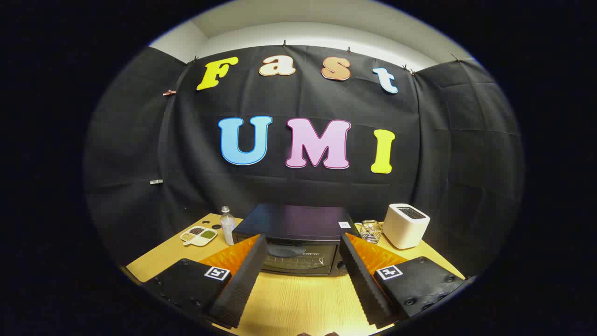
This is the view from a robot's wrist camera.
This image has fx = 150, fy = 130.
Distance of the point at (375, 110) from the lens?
813 mm
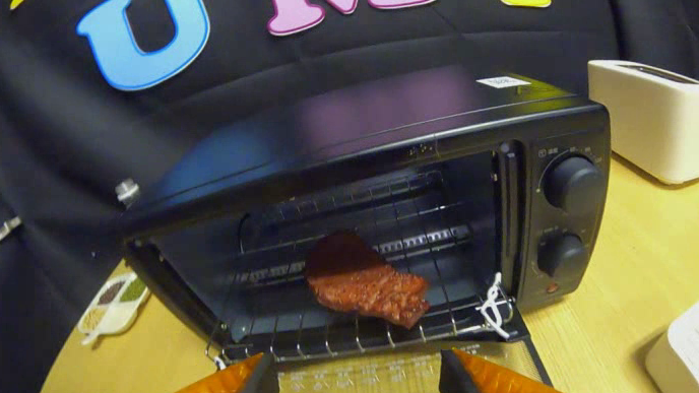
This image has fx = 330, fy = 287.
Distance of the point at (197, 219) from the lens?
170 mm
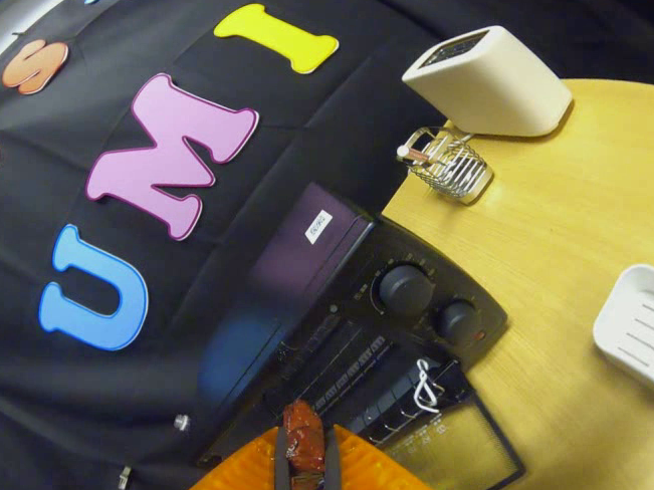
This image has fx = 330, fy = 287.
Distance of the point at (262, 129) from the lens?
671 mm
